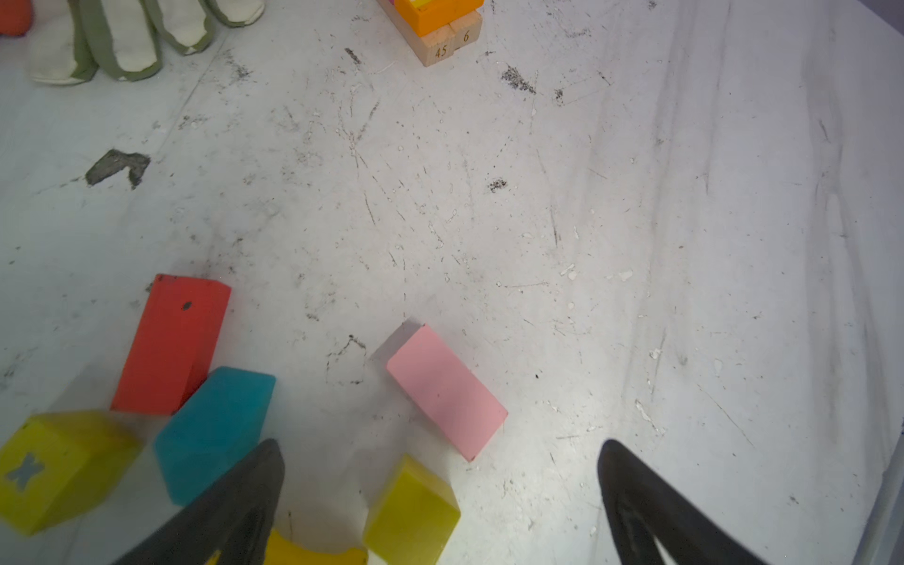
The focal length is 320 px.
If the image is split into two equal columns numbered 0 and 1 from the left, which holds the teal pentagon, column 1 or column 0?
column 0
Which side of the red bar located at (x=170, y=342) is the inner side, facing the yellow block located at (x=413, y=509), in the image, right or left?
right
If this photo were flipped top to bottom, would the yellow block located at (x=413, y=509) appear to the left or right of the red bar located at (x=170, y=342)?
right
Between the claim that the teal pentagon is further left than the pink bar located at (x=447, y=391) and the claim that the pink bar located at (x=447, y=391) is further left than the teal pentagon, which is mistaken, the second claim or the first claim?
the second claim
